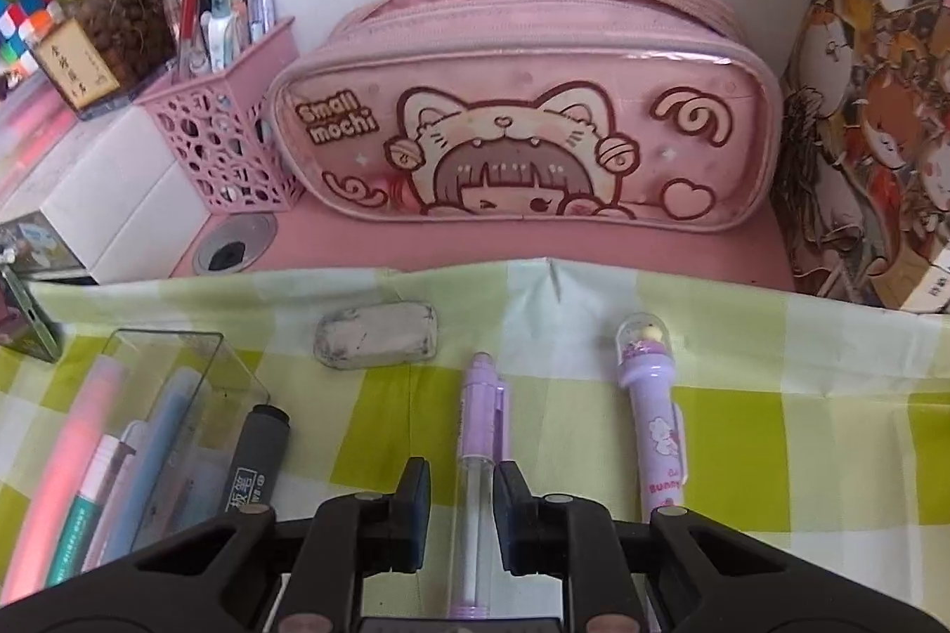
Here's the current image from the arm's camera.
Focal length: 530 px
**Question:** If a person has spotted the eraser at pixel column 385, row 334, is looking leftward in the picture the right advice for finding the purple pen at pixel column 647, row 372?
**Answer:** no

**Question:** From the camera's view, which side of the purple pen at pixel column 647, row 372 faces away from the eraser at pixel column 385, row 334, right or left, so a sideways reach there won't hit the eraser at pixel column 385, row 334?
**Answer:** right

